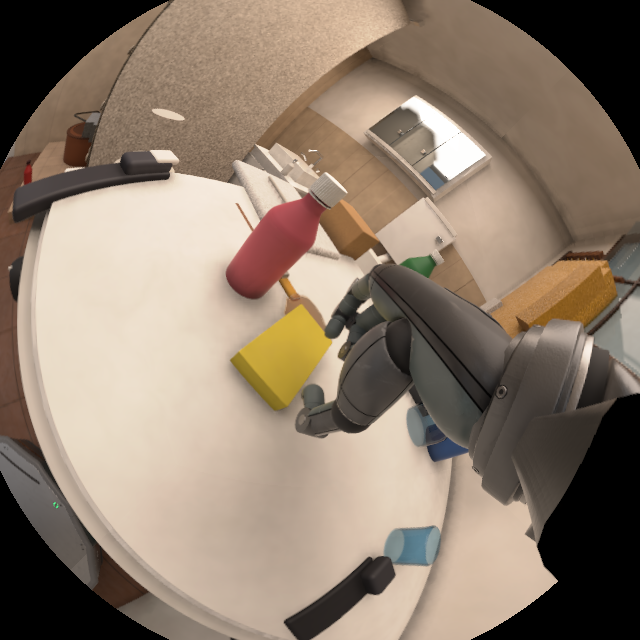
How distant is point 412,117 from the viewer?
121.3 cm

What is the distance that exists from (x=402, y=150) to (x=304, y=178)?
99.8 cm

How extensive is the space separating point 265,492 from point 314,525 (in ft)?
0.235

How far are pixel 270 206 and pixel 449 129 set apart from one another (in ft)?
6.704

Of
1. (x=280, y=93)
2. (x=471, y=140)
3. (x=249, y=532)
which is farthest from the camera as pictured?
(x=471, y=140)

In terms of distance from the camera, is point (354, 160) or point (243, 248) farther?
point (354, 160)

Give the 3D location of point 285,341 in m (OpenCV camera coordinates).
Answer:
(-0.038, 0.024, 0.234)

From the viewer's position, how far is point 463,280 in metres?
1.585

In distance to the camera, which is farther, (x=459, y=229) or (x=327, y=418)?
(x=459, y=229)

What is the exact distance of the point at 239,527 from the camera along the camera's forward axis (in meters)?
0.107

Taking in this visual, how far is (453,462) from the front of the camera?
47.2cm

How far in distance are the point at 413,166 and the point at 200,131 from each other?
1.689 metres

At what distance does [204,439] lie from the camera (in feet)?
0.453

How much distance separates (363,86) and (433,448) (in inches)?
129.21

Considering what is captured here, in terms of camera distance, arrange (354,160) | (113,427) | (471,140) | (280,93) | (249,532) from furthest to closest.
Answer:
(354,160), (471,140), (280,93), (249,532), (113,427)

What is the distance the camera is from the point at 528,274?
1.229 m

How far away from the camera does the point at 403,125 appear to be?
1.288 m

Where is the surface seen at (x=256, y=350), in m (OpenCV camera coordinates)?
(-0.062, 0.030, 0.199)

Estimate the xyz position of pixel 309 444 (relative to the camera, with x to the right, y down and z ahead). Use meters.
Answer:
(-0.012, 0.137, 0.208)

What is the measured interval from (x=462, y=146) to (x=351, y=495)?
2.273 metres

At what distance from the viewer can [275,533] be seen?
12.1 centimetres

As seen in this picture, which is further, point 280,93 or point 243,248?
point 280,93

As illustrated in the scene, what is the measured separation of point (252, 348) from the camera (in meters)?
0.197
